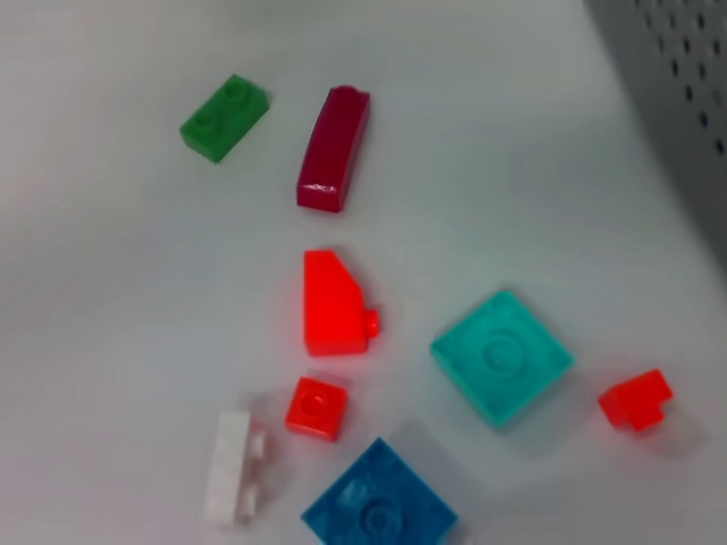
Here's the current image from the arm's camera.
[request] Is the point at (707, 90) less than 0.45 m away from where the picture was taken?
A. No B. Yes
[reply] B
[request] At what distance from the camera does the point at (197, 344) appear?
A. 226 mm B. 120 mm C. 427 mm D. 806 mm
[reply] A
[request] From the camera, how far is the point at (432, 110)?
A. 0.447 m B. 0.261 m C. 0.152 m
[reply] B
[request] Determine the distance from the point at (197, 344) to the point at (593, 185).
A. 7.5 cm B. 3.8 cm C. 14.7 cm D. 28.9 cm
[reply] C
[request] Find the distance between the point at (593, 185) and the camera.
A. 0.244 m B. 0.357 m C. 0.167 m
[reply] A
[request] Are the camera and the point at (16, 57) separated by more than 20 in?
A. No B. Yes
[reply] A
